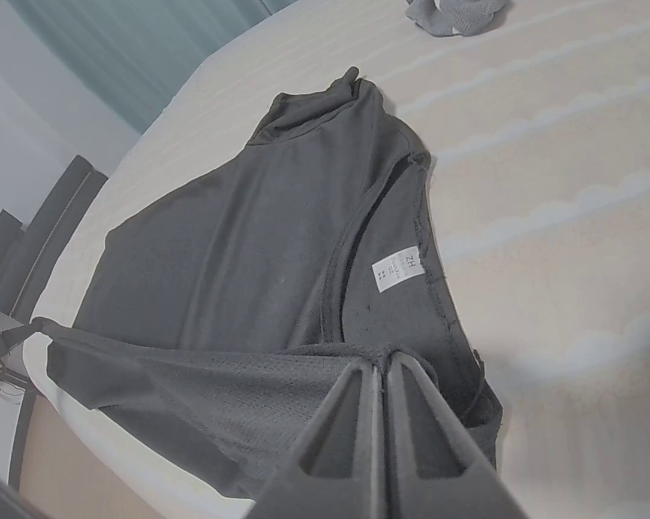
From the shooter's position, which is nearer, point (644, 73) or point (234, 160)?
point (644, 73)

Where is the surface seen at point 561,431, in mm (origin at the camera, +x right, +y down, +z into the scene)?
(95, 79, 104)

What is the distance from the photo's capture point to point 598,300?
0.373ft

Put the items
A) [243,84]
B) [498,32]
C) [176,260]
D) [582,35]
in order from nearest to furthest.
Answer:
[582,35], [498,32], [176,260], [243,84]

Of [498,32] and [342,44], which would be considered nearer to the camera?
[498,32]

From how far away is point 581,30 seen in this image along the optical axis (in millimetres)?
172

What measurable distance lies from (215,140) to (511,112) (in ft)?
1.55

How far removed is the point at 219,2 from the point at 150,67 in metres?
0.78

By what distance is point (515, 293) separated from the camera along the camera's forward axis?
0.466ft

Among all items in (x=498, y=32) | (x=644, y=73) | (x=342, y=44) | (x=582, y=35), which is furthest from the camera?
(x=342, y=44)

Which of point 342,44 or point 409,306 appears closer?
point 409,306

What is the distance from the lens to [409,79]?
0.902 ft

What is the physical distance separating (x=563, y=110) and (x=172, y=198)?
0.50 metres

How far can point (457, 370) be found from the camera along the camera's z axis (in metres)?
0.14

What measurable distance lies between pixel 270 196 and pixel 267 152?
0.08 meters

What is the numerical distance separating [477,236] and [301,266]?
4.88 inches

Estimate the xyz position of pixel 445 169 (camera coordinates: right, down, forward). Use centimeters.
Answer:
(8.5, -6.2, 20.2)

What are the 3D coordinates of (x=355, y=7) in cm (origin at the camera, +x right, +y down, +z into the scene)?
(5.1, -54.0, 53.3)

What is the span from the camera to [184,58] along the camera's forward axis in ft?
5.46

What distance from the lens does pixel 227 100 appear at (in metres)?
0.63

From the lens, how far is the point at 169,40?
1.56m

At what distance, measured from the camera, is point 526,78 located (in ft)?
0.62

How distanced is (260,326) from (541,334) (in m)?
0.18
